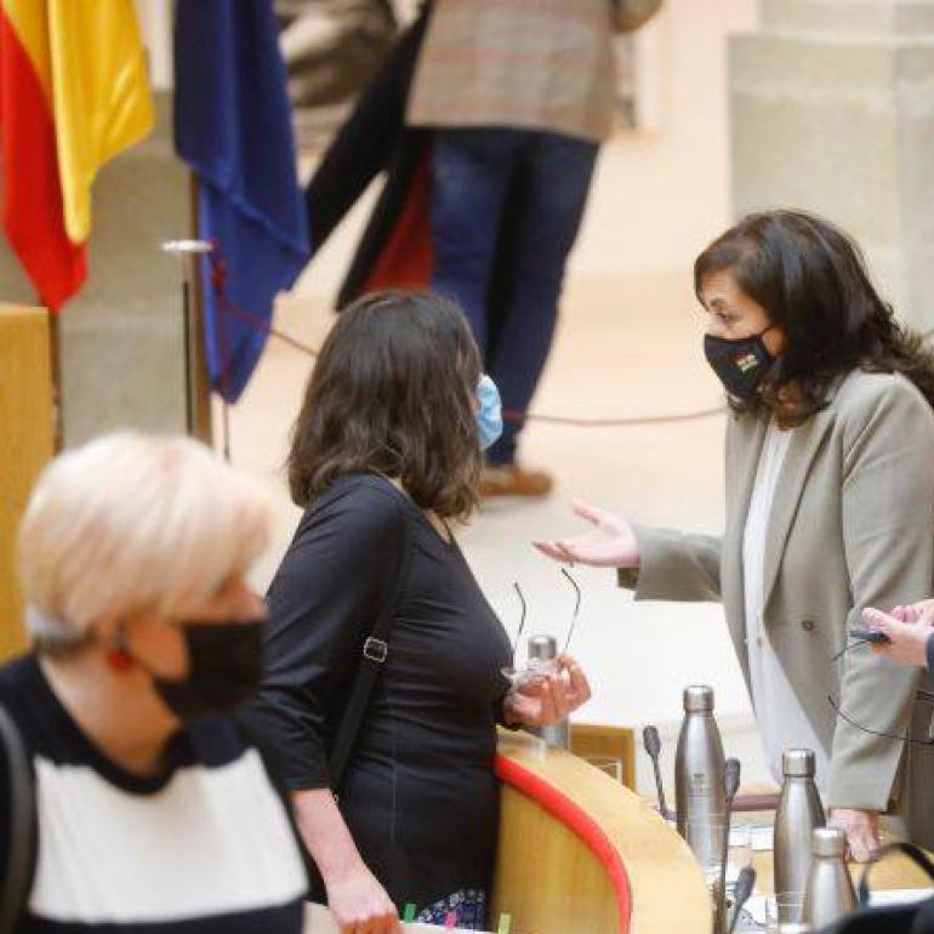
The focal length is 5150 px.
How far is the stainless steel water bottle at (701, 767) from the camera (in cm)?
960.9
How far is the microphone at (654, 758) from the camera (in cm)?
987.1
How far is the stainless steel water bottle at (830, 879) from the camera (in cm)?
777.0
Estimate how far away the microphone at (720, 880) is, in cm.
931.2
